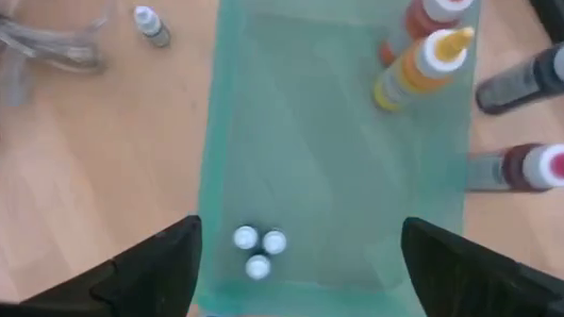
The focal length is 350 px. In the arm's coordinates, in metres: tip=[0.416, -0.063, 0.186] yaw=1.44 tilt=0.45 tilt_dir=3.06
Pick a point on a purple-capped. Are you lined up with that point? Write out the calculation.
Purple-capped: at (545, 71)
Where the gripper would land: (291, 222)
Error right in the picture ≈ 0.173 m
Error up in the picture ≈ 0.105 m
Picture right, in the arm's axes = (cos(yaw), sin(yaw)) = (cos(1.44), sin(1.44)) = (0.130, 0.991)
Picture up, in the arm's axes = (-sin(yaw), cos(yaw)) = (-0.991, 0.130)
Move = error right * picture right + error up * picture up = 0.173 * (0.130, 0.991) + 0.105 * (-0.991, 0.130) = (-0.082, 0.185) m
Target = tip + move = (0.416, -0.063) + (-0.082, 0.185) = (0.334, 0.122) m
Length of the move = sqrt((-0.082)^2 + 0.185^2) = 0.202 m
Lined up (within 0.02 m)? 0.202 >= 0.02, so no
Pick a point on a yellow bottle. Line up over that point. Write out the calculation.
Yellow bottle: at (426, 48)
Where the gripper would land: (291, 222)
Error right in the picture ≈ 0.085 m
Error up in the picture ≈ 0.114 m
Picture right, in the arm's axes = (cos(yaw), sin(yaw)) = (cos(1.44), sin(1.44)) = (0.130, 0.991)
Picture up, in the arm's axes = (-sin(yaw), cos(yaw)) = (-0.991, 0.130)
Move = error right * picture right + error up * picture up = 0.085 * (0.130, 0.991) + 0.114 * (-0.991, 0.130) = (-0.102, 0.099) m
Target = tip + move = (0.416, -0.063) + (-0.102, 0.099) = (0.314, 0.036) m
Length of the move = sqrt((-0.102)^2 + 0.099^2) = 0.142 m
Lined up before the move (within 0.02 m)? 0.142 >= 0.02, so no
